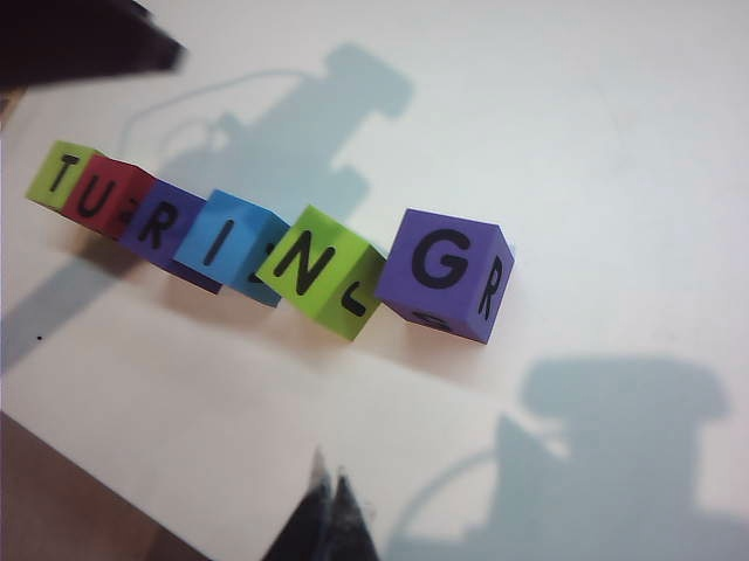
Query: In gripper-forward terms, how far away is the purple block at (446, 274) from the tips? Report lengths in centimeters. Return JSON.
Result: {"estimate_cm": 15.8}
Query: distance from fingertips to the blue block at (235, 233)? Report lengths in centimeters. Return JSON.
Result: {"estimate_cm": 24.1}
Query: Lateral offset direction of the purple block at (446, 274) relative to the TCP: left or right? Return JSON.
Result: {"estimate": "right"}
